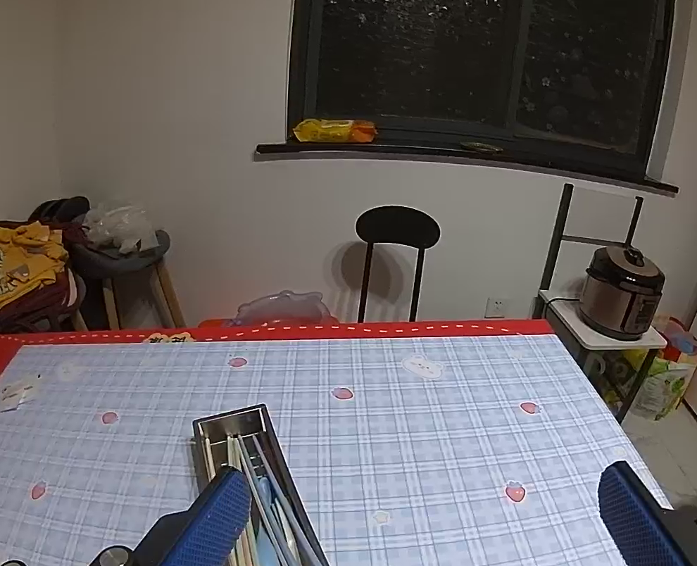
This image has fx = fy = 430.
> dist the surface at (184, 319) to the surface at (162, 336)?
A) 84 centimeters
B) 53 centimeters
A
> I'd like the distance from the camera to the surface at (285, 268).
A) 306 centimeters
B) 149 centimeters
B
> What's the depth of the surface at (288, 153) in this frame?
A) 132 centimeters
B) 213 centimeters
A
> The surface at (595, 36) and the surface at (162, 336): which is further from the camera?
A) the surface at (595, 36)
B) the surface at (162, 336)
A
